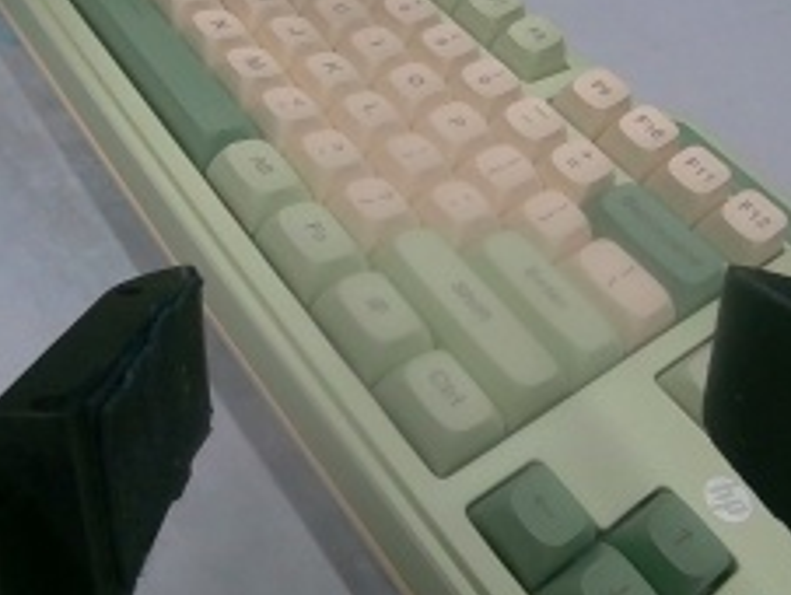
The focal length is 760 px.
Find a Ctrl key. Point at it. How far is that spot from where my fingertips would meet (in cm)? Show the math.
Where the fingertips would meet: pixel (457, 338), depth ≈ 11.2 cm
Ctrl key: pixel (442, 411), depth ≈ 14.7 cm
Forward = object depth − fingertip depth = 14.7 − 11.2 = 3.5 cm
Right of the fingertips ≈ 0.0 cm
Down from the fingertips ≈ 1.6 cm
Straight-line distance = √(forward² + right² + down²) = √(3.5² + 0.0² + 1.6²) = 3.8 cm
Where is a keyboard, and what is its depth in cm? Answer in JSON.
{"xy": [456, 222], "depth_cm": 18.1}
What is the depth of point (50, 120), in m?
0.21
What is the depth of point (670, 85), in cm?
31.0
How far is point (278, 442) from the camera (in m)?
0.17
